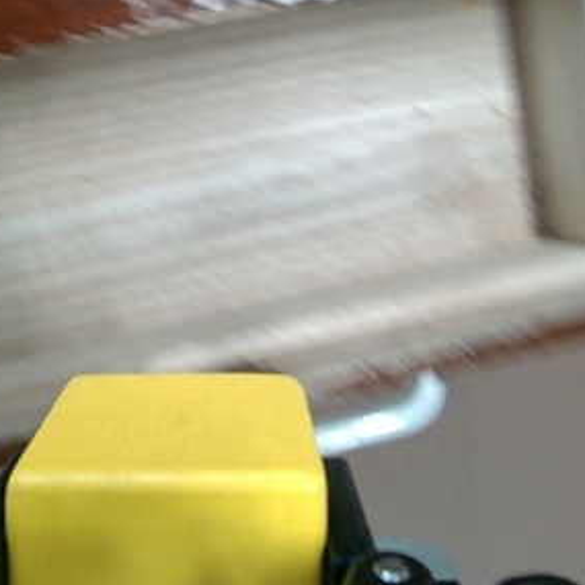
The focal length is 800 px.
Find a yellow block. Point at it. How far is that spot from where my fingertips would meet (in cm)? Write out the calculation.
Where the fingertips would meet: at (184, 499), depth ≈ 16.4 cm
Yellow block: at (171, 493), depth ≈ 12.6 cm
Forward = object depth - fingertip depth = 12.6 - 16.4 = -3.8 cm
Right of the fingertips ≈ 0.0 cm
Down from the fingertips ≈ -1.5 cm
Total distance = √(forward² + right² + down²) = √((-3.8)² + 0.0² + (-1.5)²) = 4.1 cm
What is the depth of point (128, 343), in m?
0.307
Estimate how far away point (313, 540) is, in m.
0.128
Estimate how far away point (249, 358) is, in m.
0.284
